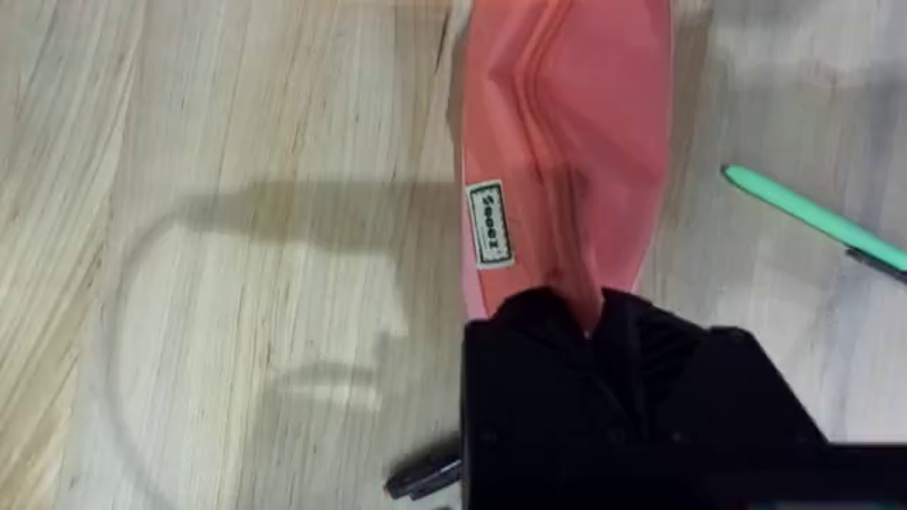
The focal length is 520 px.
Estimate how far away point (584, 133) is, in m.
0.205
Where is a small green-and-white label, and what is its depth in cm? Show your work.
Pixel: (488, 224)
Edges: (483, 181), (495, 267)
Span in pixels = sqrt((495 - 483)**2 + (267 - 181)**2) = 87 px
Real span ~ 3.4 cm
Distance from the camera = focal length * real span / span in pixels = 520 * 3.4 / 87 = 20.3 cm
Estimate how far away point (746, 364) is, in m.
0.118
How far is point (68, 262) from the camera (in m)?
0.237
